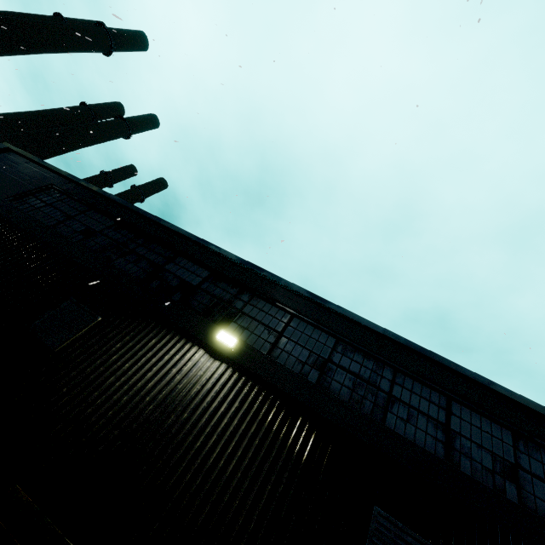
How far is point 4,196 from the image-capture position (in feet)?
29.3

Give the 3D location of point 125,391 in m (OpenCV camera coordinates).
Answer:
(-2.74, 2.21, 5.07)

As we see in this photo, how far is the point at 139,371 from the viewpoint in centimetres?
537

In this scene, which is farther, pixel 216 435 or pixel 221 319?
pixel 221 319

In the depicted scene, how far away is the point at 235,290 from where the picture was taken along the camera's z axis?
293 inches

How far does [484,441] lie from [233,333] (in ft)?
18.3

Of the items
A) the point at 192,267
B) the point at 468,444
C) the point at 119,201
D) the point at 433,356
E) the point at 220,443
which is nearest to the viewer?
the point at 220,443

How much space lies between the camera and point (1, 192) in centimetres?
908

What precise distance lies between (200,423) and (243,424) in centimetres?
76

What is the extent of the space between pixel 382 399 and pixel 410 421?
0.62 m

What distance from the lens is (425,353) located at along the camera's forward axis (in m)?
6.43

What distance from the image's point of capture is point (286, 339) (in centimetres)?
654

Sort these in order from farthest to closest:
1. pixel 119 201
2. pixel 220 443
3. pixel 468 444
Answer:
pixel 119 201
pixel 468 444
pixel 220 443

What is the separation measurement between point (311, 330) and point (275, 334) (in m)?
0.92

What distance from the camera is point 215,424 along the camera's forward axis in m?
4.87

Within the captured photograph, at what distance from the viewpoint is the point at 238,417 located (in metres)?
5.00

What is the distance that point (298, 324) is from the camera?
691 cm

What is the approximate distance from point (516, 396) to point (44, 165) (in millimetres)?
16277

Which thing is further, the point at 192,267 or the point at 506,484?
the point at 192,267

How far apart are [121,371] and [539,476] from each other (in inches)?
321

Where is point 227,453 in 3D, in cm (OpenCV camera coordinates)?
(-75, 304, 457)

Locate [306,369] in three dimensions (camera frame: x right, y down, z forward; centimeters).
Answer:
(75, 214, 604)
